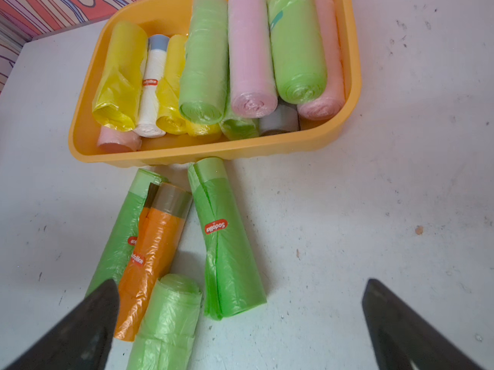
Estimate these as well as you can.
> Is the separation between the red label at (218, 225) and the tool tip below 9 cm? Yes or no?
no
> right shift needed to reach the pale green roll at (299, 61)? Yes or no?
yes
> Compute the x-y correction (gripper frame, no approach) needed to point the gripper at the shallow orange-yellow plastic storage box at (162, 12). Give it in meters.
Move the gripper 0.126 m to the left and 0.086 m up.
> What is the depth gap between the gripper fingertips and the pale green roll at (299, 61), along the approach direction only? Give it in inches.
7.1 in from the fingertips.
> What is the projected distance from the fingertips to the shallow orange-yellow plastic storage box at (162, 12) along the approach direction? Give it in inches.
Roughly 15.3 in ahead of the tips.
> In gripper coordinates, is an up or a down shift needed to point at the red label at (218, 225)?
In the gripper frame, the vertical direction toward the red label at (218, 225) is down.
